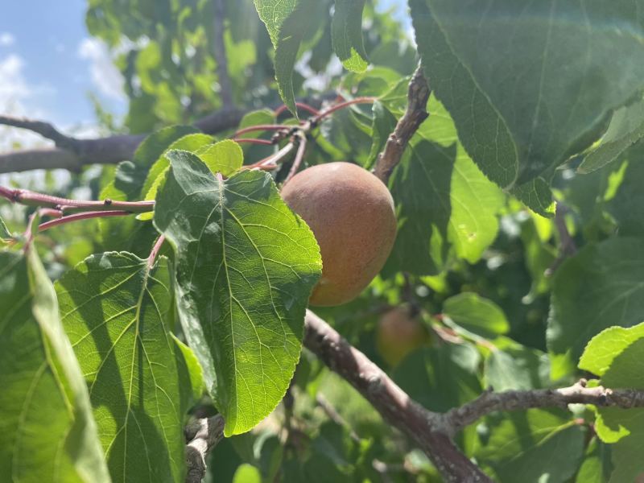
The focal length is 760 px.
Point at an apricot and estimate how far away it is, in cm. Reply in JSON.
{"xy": [344, 226], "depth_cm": 22.6}
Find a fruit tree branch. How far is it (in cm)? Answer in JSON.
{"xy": [404, 126], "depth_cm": 24.8}
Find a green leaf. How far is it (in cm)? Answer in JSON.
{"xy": [239, 282], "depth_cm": 19.8}
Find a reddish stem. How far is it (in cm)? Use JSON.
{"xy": [81, 217], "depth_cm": 20.9}
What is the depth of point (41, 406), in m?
0.162
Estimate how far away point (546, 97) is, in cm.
16.7
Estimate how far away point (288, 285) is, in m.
0.198
